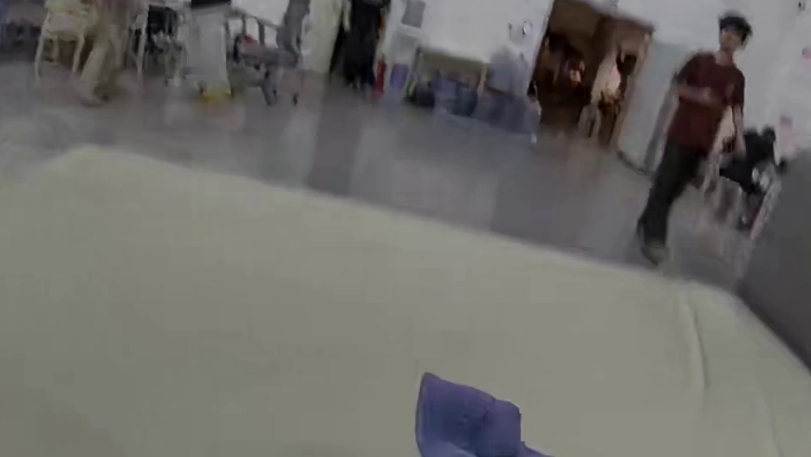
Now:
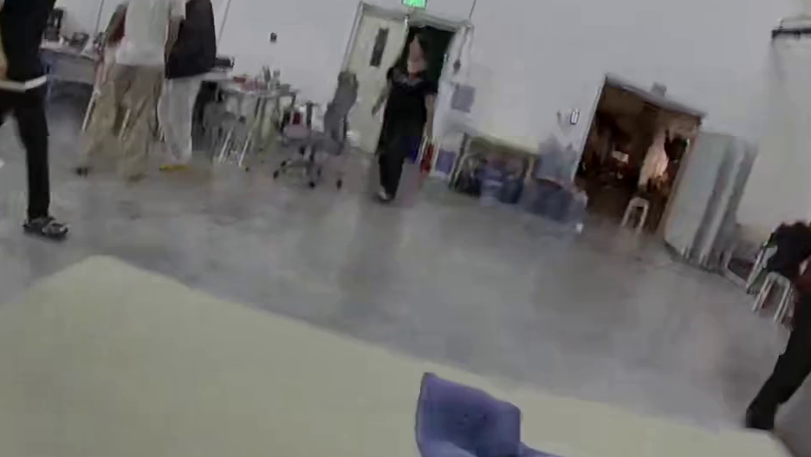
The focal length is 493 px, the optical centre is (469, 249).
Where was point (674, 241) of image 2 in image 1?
[628, 151]
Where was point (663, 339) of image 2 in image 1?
[620, 232]
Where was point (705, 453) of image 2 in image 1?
[667, 292]
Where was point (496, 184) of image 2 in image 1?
[450, 96]
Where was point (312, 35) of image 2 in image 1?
out of view
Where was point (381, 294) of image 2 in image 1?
[346, 193]
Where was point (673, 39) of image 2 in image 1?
out of view
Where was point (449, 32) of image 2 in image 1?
out of view
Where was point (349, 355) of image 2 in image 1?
[332, 208]
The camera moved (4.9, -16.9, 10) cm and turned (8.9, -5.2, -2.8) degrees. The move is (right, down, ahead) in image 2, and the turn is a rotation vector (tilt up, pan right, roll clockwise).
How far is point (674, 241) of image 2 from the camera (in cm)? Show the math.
Same point in image 1: (628, 151)
Lens distortion: too large to triangulate
Depth by eye ≈ 653.0 cm
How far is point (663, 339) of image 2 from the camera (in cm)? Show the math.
Same point in image 1: (620, 232)
Lens distortion: too large to triangulate
Depth by eye ≈ 341.1 cm
